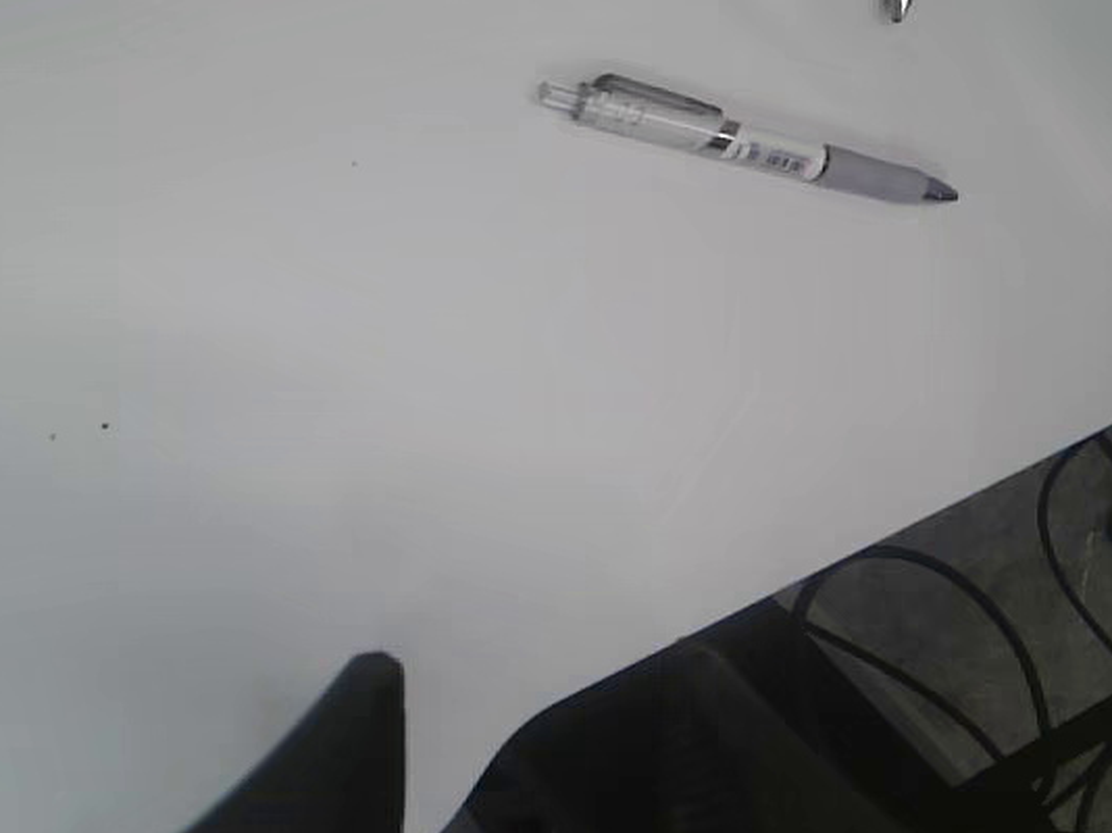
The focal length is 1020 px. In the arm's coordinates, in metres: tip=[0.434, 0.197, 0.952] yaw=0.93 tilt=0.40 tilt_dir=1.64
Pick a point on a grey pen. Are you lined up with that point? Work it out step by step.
Grey pen: pixel (627, 107)
Spot straight below the gripper: (333, 499)
Gap right in the image ≈ 0.086 m
Gap up in the image ≈ 0.114 m
Image right, in the arm's axes = (cos(yaw), sin(yaw)) = (cos(0.93), sin(0.93)) = (0.598, 0.802)
Image up, in the arm's axes = (-sin(yaw), cos(yaw)) = (-0.802, 0.598)
Move = gap right · image right + gap up · image up = 0.086 · (0.598, 0.802) + 0.114 · (-0.802, 0.598) = (-0.040, 0.137) m
Goal = tip + move = (0.434, 0.197) + (-0.040, 0.137) = (0.394, 0.334) m
Length of the move = √((-0.040)² + 0.137²) = 0.143 m
Lined up (within 0.02 m)? 0.143 ≥ 0.02, so no
